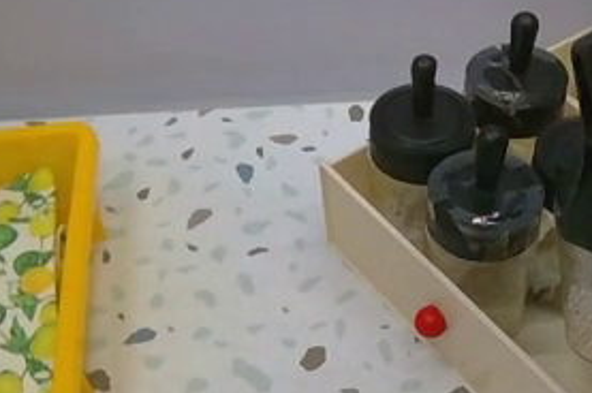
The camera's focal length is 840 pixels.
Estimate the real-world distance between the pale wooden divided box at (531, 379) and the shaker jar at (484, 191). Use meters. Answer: I'd say 0.100 meters.
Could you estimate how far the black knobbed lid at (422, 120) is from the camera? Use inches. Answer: I'd say 18.5 inches.
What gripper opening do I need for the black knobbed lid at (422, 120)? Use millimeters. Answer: About 63 millimeters.
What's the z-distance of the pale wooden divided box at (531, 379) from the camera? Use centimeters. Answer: I'd say 42.5 centimeters.
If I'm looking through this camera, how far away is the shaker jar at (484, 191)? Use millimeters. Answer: About 435 millimeters.
